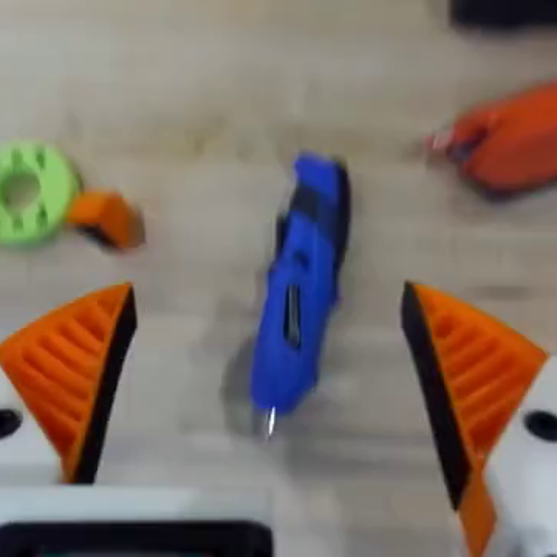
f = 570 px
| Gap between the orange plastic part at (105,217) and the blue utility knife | 11.0cm |
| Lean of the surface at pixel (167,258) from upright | 90° |
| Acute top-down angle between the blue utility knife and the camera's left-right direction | 80° |
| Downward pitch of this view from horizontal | 78° |
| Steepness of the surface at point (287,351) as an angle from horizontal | 3° |
